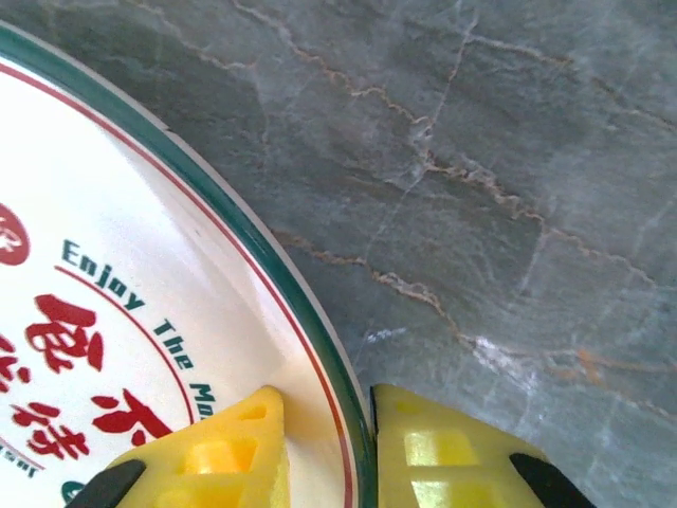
Q: Looking at this photo, what's the depth of the point at <224, 476> (inches)? Number only.
A: 2
Q: Looking at this photo, what's the depth of the point at <185, 363> (inches)? Number only.
A: 4
Q: Need depth of the point at <18, 125> from the camera. I need it in inches. Number only.
A: 3
Q: Distance between the point at <185, 363> and the red-lettered plate at <117, 265> please
I need it in inches. Number only.
A: 1
Q: Compute the depth of the red-lettered plate at <117, 265> in camera coordinates. I need it in inches. Number only.
A: 4
